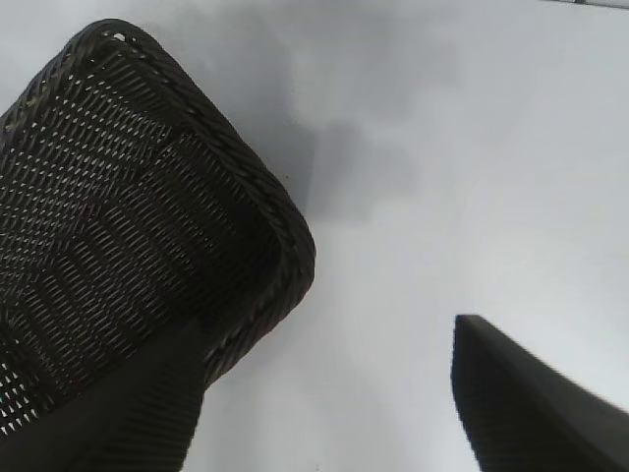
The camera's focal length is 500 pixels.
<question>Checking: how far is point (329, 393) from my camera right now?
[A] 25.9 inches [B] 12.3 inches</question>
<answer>[B]</answer>
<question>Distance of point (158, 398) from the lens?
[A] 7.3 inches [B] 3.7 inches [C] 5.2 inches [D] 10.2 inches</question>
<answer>[B]</answer>
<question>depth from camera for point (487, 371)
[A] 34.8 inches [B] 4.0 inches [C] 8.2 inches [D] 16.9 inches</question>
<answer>[B]</answer>
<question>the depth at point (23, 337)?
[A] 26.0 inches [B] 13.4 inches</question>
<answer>[B]</answer>
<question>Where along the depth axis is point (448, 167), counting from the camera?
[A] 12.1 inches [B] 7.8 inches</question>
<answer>[A]</answer>
